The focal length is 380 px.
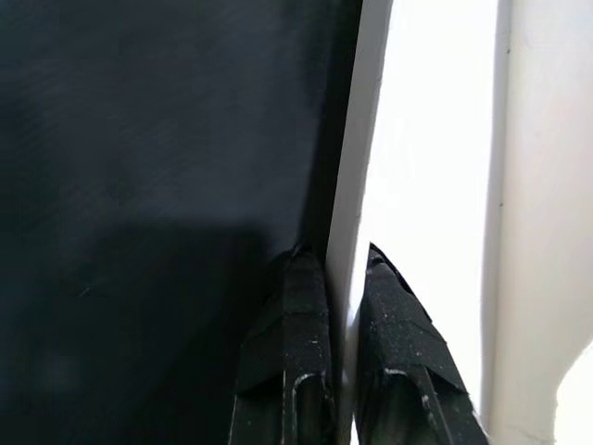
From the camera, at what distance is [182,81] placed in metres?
0.103

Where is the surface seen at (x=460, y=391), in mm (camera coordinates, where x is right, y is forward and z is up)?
(27, 60, -28)

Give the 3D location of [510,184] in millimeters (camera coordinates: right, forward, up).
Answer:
(89, 153, 15)

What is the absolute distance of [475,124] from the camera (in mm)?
150

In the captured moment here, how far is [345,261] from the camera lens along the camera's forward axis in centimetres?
7.6

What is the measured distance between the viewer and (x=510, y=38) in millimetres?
163

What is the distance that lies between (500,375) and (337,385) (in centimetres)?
10.0

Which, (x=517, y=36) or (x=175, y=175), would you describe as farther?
(x=517, y=36)

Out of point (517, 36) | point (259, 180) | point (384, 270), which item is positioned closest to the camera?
point (384, 270)

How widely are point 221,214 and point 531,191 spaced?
124mm

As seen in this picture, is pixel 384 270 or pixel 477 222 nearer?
pixel 384 270

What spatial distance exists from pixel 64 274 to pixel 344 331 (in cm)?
6.8

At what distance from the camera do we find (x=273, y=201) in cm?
10.8

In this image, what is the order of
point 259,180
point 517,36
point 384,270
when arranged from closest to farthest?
point 384,270, point 259,180, point 517,36

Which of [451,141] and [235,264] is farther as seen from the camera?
[451,141]

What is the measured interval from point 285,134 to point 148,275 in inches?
2.18

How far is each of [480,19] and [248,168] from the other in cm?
12.6

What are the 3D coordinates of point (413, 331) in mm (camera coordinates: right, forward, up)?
(21, 65, -20)

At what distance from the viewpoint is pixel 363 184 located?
0.240 ft

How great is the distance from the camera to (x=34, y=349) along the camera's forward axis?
87mm

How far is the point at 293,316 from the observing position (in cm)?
6.7

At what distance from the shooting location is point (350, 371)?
72 mm

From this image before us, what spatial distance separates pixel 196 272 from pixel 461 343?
100mm
